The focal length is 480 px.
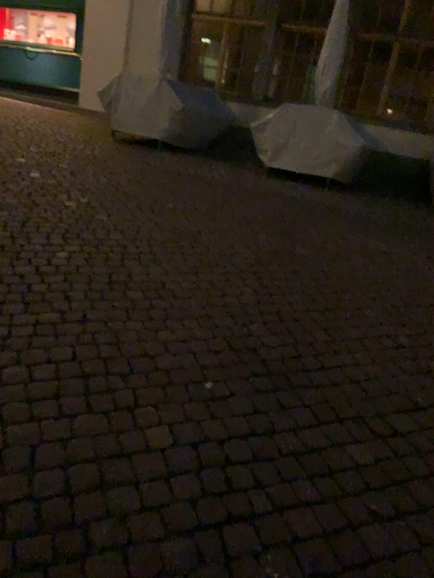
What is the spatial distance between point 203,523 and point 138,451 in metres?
0.34

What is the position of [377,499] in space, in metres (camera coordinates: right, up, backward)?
(0.54, -0.73, -1.63)

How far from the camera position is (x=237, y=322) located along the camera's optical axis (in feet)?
8.49

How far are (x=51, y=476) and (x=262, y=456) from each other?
2.34 feet

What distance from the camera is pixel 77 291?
8.62 feet

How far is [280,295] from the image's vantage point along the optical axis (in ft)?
9.73

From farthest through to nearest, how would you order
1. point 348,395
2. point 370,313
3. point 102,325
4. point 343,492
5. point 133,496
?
point 370,313
point 102,325
point 348,395
point 343,492
point 133,496

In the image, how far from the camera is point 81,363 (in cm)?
206

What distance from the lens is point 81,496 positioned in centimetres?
146

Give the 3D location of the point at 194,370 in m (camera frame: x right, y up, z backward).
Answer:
(-0.10, -0.39, -2.15)

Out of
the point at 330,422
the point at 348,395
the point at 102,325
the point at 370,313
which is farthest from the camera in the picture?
the point at 370,313

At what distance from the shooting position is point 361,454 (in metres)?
1.82

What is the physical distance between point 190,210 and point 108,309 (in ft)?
6.54

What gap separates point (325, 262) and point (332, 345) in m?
1.26

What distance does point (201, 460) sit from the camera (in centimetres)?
168

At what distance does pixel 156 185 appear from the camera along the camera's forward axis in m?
4.73

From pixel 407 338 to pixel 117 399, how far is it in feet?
5.52

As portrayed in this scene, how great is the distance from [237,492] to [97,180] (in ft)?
11.6

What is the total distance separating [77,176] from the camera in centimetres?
447

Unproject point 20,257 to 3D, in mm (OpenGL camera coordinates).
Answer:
(-1183, 153, -2930)

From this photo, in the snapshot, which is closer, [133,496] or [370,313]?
[133,496]

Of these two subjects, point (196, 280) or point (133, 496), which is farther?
point (196, 280)
